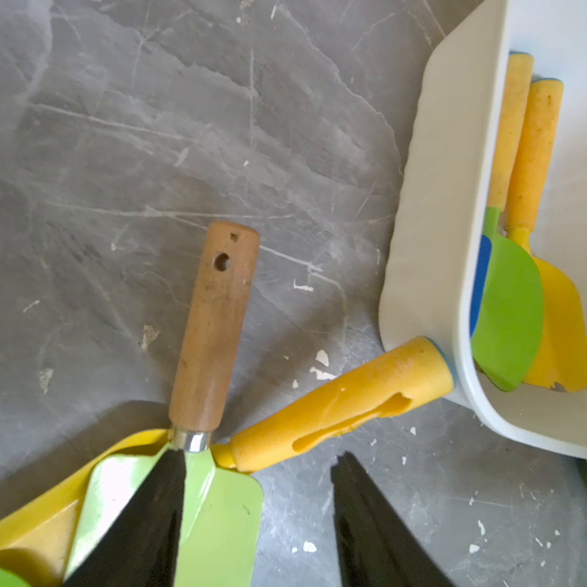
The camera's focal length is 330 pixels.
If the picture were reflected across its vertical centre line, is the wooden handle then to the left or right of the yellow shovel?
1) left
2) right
2
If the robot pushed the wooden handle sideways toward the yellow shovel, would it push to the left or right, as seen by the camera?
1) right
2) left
1
